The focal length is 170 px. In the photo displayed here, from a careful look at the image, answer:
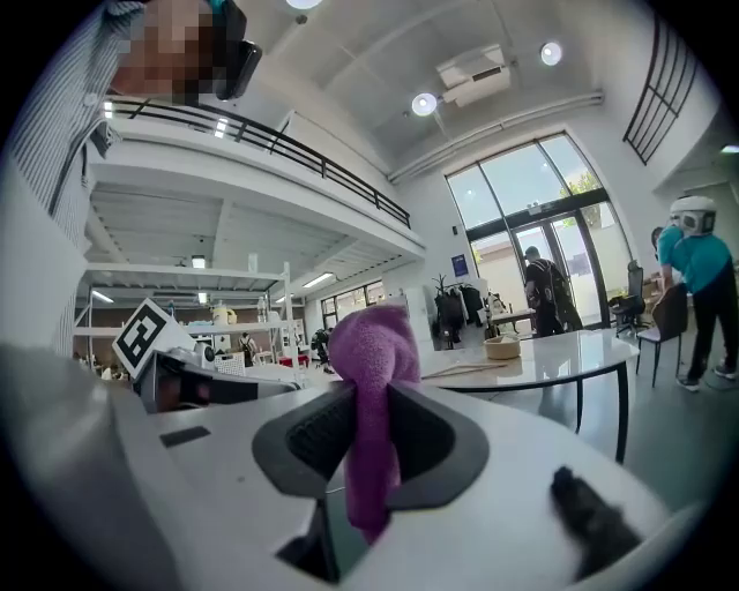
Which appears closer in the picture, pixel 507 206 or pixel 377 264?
pixel 507 206

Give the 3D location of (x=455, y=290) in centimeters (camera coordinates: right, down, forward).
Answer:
(166.0, -9.1, 336.8)

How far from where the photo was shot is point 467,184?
11.993ft

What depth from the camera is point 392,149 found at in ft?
13.352

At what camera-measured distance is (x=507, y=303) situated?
315.7 centimetres

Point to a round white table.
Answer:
(543, 348)

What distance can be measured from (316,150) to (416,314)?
382.3 cm

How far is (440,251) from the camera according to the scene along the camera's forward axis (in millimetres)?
3849

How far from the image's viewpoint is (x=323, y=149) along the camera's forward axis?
8.950 feet

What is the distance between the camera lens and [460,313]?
2.981m

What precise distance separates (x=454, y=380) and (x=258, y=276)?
5.257 ft

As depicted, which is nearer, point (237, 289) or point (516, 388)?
point (516, 388)

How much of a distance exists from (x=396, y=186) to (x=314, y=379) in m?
5.750

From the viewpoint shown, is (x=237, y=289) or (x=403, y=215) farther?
(x=403, y=215)

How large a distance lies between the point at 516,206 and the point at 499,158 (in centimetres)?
142.1

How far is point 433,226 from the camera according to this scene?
3.965m

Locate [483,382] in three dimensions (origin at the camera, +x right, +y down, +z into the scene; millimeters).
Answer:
(443, 358, 597)

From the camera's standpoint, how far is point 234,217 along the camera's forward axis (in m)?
1.921
